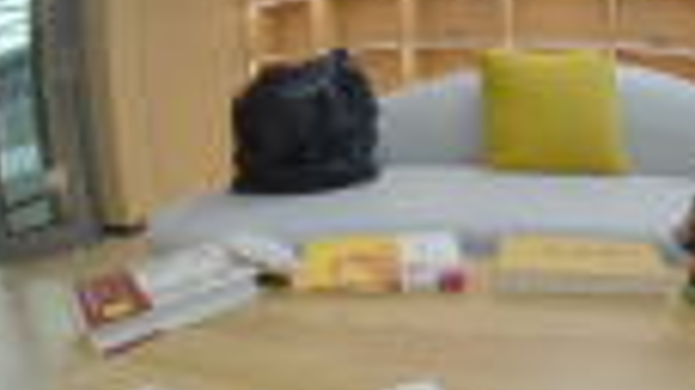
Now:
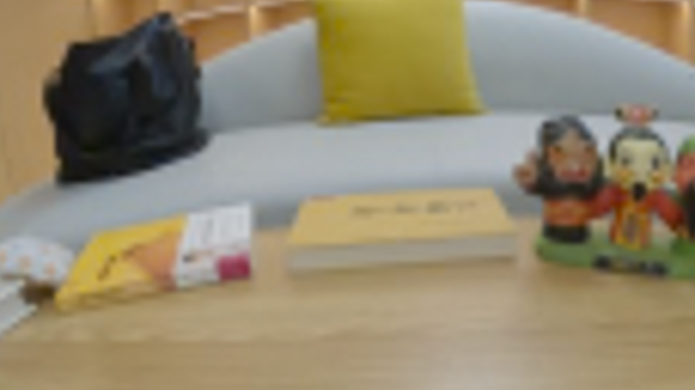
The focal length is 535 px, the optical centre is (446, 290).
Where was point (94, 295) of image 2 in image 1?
[326, 287]
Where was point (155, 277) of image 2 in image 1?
[384, 280]
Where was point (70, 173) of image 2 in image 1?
[245, 184]
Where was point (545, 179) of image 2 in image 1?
out of view
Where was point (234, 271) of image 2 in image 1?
[451, 283]
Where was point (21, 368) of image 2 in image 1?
[262, 335]
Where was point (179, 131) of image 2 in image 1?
[357, 160]
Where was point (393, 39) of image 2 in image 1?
[552, 99]
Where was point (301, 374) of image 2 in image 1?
[519, 360]
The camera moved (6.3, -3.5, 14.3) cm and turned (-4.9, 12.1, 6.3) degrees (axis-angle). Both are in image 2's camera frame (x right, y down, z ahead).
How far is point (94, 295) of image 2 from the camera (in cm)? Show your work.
In image 1: (326, 287)
Lens distortion: too large to triangulate
Depth ≈ 41.2 cm
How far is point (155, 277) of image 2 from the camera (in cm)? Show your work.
In image 1: (384, 280)
Lens distortion: too large to triangulate
Depth ≈ 42.8 cm
